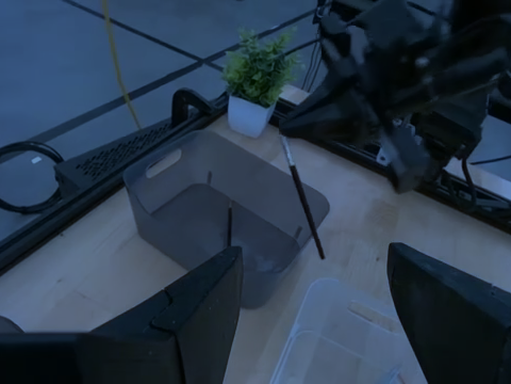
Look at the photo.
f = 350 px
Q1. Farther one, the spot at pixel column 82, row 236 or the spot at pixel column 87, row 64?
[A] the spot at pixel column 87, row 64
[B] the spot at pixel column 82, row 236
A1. [A]

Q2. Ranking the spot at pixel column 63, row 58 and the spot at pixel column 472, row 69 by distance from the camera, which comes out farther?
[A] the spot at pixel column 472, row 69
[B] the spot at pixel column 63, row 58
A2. [B]

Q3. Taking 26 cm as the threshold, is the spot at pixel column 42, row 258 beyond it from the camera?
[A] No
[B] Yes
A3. [B]

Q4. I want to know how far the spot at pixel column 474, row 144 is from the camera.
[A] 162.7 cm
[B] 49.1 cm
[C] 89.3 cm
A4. [B]

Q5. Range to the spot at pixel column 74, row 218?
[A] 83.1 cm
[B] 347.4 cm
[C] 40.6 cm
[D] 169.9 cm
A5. [C]

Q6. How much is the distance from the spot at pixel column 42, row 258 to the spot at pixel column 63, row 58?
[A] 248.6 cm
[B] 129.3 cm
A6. [A]

